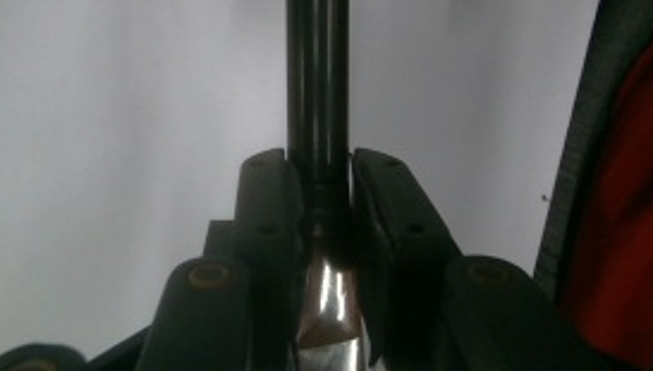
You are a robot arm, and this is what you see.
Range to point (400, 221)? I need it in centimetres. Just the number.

8.2

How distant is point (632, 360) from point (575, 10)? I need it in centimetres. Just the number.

15.3

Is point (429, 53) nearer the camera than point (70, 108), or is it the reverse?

point (70, 108)

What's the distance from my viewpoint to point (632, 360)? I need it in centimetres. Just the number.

24.1

